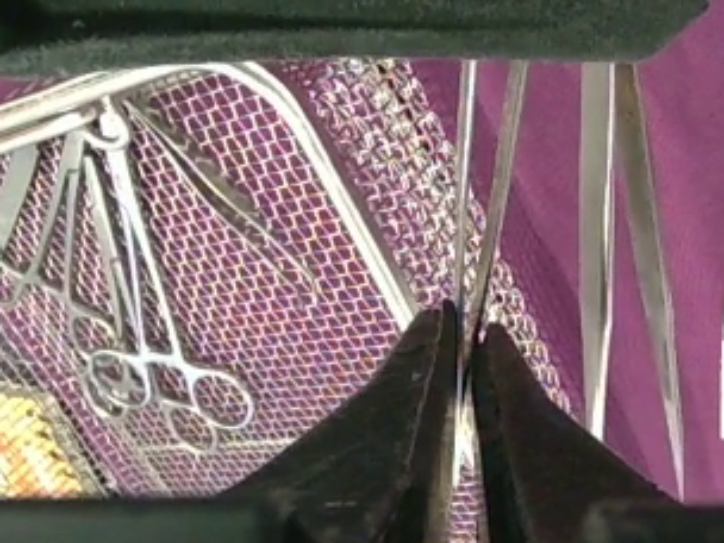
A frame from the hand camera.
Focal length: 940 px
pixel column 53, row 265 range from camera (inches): 15
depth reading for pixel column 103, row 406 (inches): 17
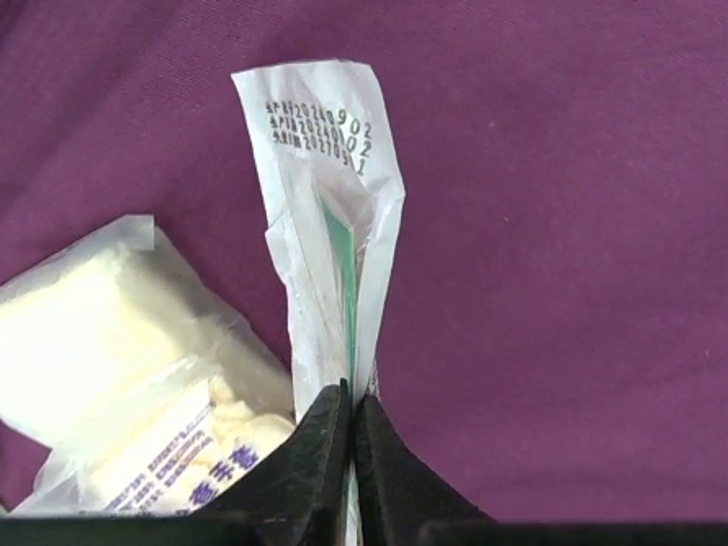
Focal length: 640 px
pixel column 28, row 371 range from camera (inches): 7
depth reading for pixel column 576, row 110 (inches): 6
